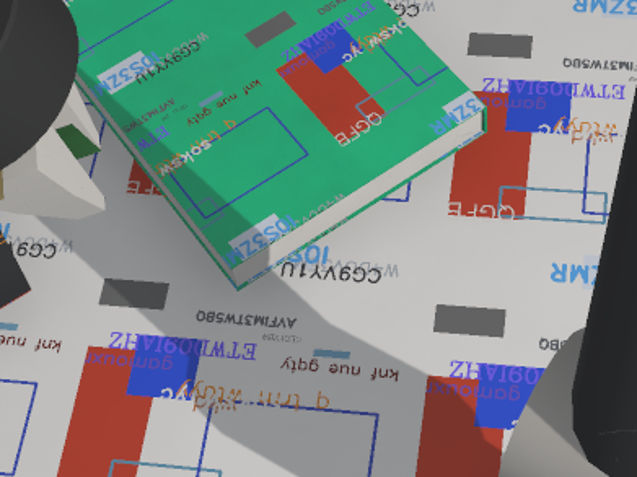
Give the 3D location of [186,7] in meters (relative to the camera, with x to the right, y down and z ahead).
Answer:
(-0.075, -0.131, 0.885)

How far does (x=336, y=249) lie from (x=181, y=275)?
0.271 ft

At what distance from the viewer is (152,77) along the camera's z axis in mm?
862

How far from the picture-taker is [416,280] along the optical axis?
0.805 metres

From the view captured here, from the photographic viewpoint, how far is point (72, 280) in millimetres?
826

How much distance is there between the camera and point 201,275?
32.25 inches

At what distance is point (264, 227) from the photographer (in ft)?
2.635

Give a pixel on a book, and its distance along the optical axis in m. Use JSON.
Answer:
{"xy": [254, 72], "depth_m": 0.856}

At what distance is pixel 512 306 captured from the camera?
2.595 ft

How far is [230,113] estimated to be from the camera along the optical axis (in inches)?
33.20

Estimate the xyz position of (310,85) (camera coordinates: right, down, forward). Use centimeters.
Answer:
(-0.4, -8.3, 84.8)

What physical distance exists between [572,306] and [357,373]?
4.48 inches

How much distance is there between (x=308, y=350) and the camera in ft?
2.591
